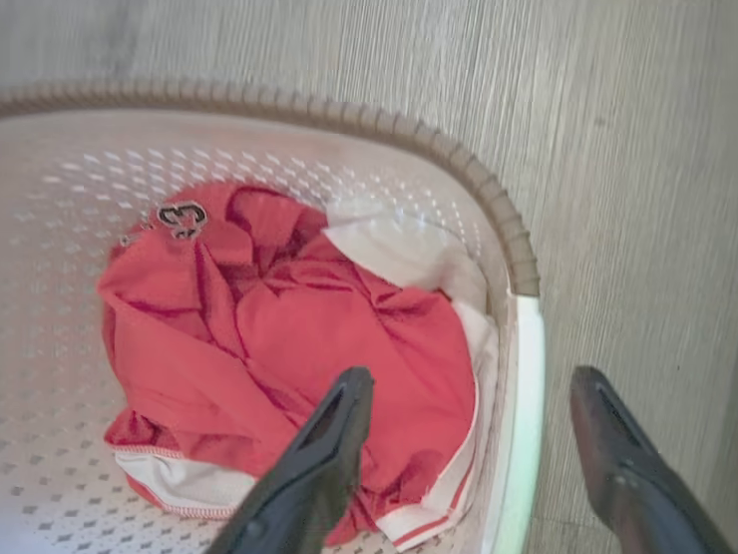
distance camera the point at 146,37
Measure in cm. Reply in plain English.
The z-distance from the camera to the point at 146,37 is 43.9 cm.

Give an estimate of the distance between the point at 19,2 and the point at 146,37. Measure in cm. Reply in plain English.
The point at 146,37 lies at a distance from the point at 19,2 of about 13.9 cm.

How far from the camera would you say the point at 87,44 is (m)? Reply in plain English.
Relative to the camera, the point at 87,44 sits at a depth of 0.457 m.

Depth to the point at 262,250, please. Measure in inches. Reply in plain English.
Relative to the camera, the point at 262,250 sits at a depth of 12.9 in.

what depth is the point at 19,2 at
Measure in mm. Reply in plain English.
The point at 19,2 sits 485 mm from the camera.

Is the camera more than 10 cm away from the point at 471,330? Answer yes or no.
Yes.

